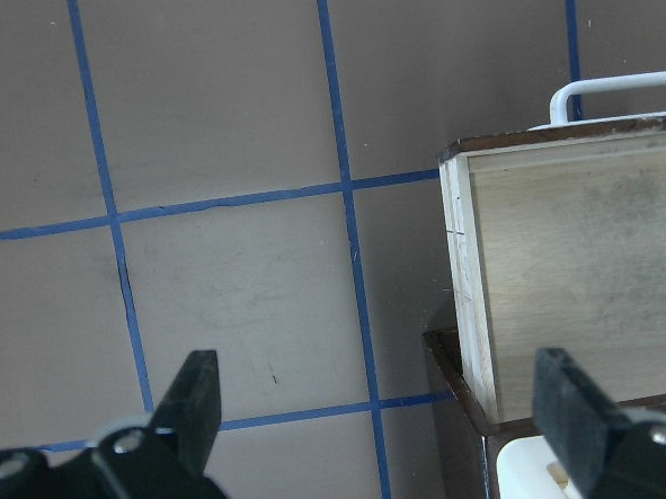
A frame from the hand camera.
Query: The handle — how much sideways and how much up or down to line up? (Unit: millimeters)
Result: 145 millimetres right; 83 millimetres up
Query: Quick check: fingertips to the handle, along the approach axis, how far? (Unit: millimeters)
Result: around 250 millimetres
